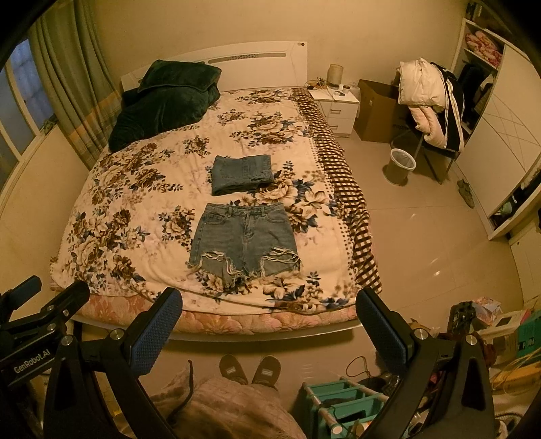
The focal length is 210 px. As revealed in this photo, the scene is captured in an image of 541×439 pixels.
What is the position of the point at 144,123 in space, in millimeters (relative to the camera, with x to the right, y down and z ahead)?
(-923, -784, 1198)

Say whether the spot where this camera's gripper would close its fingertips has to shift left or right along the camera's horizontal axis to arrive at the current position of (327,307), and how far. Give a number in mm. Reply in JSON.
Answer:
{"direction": "right", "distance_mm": 214}

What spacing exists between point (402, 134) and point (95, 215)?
2.661 m

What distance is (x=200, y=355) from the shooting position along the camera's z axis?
981mm

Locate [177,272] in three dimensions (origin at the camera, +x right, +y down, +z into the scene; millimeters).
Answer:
(-358, 175, 754)

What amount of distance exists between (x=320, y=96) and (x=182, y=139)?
123.9 centimetres

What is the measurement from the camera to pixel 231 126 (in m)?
1.230

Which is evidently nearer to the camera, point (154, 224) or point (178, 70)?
point (154, 224)

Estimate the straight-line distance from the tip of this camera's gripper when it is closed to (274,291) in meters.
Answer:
0.641

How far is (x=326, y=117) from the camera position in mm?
1682

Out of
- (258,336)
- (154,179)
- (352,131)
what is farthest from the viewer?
(352,131)

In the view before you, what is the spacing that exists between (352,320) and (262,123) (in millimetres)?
1229

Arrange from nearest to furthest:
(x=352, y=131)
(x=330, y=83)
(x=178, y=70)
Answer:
(x=178, y=70)
(x=330, y=83)
(x=352, y=131)

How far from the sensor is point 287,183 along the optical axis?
943mm

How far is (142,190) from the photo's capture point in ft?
3.188

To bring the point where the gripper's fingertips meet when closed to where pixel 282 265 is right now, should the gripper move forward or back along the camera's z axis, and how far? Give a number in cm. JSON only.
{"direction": "forward", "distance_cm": 63.3}

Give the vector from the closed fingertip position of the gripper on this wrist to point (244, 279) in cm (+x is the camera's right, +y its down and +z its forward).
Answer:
(-8.9, 15.2, 61.6)

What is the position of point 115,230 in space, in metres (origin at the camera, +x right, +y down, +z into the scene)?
(-0.771, 0.011, 0.845)

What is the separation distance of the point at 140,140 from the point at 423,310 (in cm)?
237.8

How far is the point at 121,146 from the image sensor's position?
1.196 metres

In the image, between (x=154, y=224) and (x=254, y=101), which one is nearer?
(x=154, y=224)

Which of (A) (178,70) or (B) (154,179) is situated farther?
(A) (178,70)

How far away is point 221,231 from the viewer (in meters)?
0.827

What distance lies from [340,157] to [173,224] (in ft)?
3.000

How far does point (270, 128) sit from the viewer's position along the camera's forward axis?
1191 millimetres

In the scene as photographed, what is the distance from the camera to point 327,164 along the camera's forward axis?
1.001m
